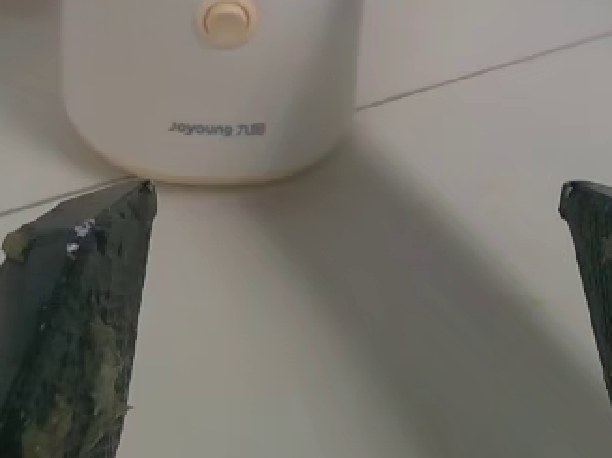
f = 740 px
1. quick check: the spot at (289, 14) or the spot at (586, 167) closer to cam?
The spot at (289, 14).
2. Has the spot at (186, 229) got more than 700 millimetres of space between it and the camera?
No.
3. Let me check the distance from the spot at (87, 137) to the spot at (186, 229).
60 millimetres.
4. Say the depth of the spot at (115, 314).
85 millimetres.
5. Need depth of the spot at (276, 286) from the camera.
277 millimetres.
6. I want to know how far the spot at (283, 262) is from the camera.
287 millimetres.
7. Quick check: how far is the spot at (289, 14) from the spot at (276, 286)?
102 millimetres.
